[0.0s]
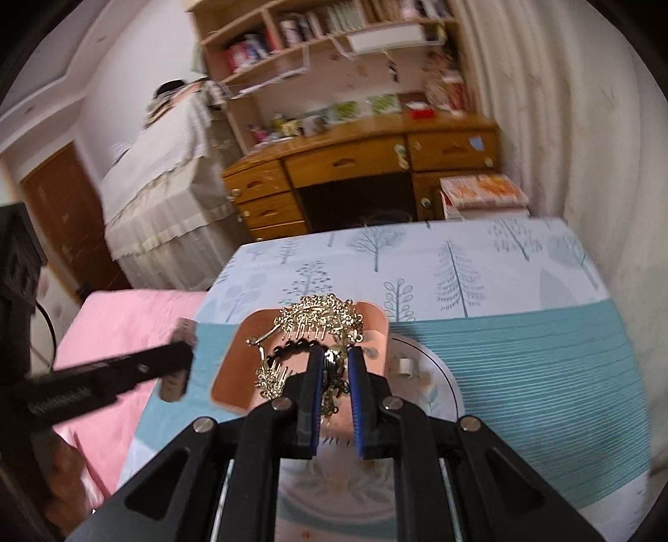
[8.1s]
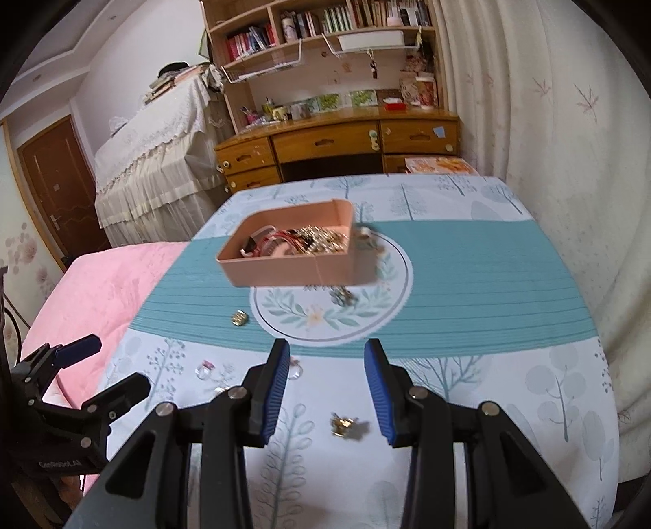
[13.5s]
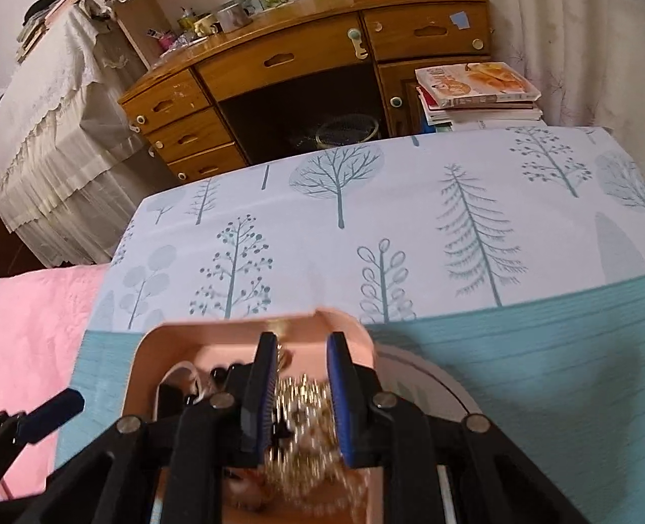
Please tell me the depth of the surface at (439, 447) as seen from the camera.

approx. 65 mm

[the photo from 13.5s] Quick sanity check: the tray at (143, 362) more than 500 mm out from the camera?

no

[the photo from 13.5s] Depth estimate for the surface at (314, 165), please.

approx. 321 mm

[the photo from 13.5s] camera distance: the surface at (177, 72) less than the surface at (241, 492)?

no

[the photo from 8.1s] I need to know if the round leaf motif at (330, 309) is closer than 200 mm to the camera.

no

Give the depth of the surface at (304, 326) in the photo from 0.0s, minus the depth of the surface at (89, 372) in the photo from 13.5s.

-115 mm

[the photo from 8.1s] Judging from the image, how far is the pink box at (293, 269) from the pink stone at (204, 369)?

approx. 154 mm

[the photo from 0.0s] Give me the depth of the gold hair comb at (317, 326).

approx. 139 mm

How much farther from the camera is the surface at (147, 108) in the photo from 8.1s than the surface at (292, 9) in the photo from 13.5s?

302 mm

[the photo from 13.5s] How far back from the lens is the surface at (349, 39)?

approx. 642 mm

